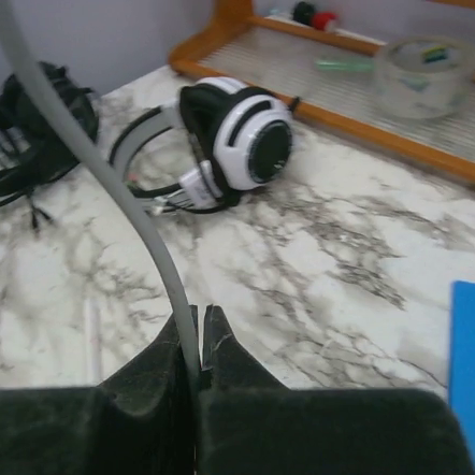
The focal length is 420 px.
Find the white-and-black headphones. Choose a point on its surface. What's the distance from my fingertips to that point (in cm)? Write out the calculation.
Where the fingertips would meet: pixel (205, 316), depth: about 14.9 cm
White-and-black headphones: pixel (236, 124), depth: about 39.9 cm
Ahead = object depth - fingertip depth = 39.9 - 14.9 = 25.0 cm
Right of the fingertips: about 2.0 cm
Down from the fingertips: about -14.9 cm
Distance = sqrt(ahead^2 + right^2 + down^2) = sqrt(25.0^2 + 2.0^2 + (-14.9)^2) = 29.2 cm
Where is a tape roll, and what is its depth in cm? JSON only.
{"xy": [423, 74], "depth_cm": 45.3}
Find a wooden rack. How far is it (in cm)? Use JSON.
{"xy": [234, 18], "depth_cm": 68.7}
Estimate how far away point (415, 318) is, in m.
0.35
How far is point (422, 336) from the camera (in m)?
0.34
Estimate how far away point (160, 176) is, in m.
0.51
